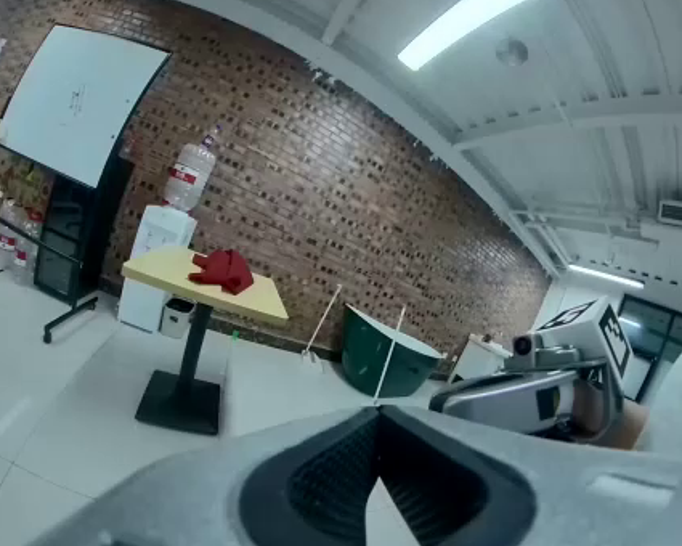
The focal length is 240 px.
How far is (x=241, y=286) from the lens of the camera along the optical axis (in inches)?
39.63

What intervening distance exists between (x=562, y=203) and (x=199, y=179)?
4009mm

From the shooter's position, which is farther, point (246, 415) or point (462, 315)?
point (462, 315)

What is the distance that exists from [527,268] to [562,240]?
76.5 cm

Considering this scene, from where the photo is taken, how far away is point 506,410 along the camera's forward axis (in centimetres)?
10.5

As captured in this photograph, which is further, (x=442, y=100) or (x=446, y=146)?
(x=446, y=146)

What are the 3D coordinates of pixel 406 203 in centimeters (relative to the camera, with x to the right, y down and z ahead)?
(66.4, -73.2, 240.5)

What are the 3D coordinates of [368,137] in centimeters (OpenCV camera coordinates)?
(22.6, -128.3, 213.8)

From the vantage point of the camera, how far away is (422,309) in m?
2.749

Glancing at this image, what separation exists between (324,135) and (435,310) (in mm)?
2285

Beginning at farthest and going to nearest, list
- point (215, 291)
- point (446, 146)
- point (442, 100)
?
point (446, 146), point (442, 100), point (215, 291)

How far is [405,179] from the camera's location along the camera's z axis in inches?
92.28

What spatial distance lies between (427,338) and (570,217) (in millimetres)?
2533

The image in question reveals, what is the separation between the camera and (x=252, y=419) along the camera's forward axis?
48.81 inches

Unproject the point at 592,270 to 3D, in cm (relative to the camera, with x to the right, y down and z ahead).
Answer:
(438.9, -13.2, 292.8)

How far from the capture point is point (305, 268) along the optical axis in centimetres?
221.9

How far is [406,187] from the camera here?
2.365 metres

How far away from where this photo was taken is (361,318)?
78.75 inches

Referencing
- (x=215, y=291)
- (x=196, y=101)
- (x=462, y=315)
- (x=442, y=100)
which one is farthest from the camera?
(x=462, y=315)

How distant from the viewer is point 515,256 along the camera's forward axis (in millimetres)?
3194

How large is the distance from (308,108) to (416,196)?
1342 mm

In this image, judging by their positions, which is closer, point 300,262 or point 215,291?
point 215,291

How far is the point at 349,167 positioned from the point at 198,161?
1.237 metres
